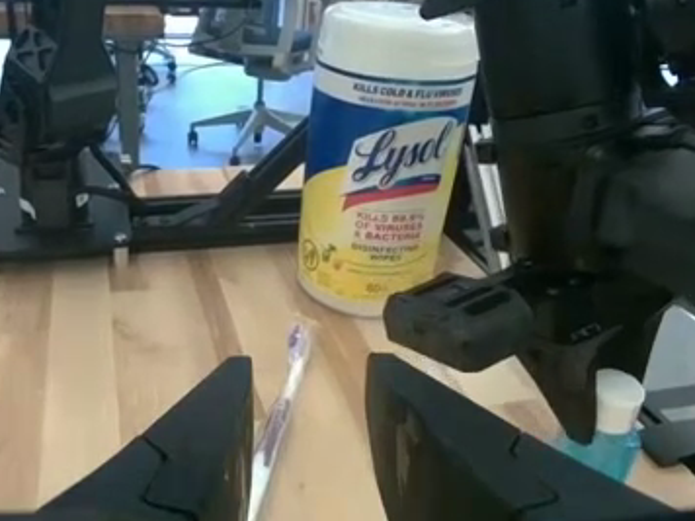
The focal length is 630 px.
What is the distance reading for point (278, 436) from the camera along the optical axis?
365mm

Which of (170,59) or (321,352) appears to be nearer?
(321,352)

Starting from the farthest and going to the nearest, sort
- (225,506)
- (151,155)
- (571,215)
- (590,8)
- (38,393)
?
(151,155) → (38,393) → (571,215) → (590,8) → (225,506)

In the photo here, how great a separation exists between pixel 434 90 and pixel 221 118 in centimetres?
291.2

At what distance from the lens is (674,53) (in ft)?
0.76

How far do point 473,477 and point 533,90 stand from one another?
21.2 cm

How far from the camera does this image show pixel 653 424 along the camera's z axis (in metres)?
0.43

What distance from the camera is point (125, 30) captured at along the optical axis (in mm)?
1539

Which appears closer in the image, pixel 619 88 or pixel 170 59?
pixel 619 88

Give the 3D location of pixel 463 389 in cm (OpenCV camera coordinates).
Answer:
(7.4, 8.5, 43.0)

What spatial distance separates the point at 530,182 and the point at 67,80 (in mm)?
333

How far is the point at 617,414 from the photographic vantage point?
30.3 centimetres

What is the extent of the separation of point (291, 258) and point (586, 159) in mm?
335

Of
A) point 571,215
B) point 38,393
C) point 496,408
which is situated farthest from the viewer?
point 496,408

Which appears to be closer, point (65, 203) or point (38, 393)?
point (38, 393)

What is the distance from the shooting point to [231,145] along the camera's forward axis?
2994mm

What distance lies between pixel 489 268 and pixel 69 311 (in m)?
0.35

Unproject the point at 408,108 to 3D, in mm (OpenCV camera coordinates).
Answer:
(37, -96, 409)

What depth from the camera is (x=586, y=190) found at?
254 mm

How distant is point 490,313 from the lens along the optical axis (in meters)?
0.24

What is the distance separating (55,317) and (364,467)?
0.807ft

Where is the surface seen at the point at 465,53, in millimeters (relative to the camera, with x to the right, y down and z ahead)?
(73, -130, 412)

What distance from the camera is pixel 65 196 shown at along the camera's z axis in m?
0.49
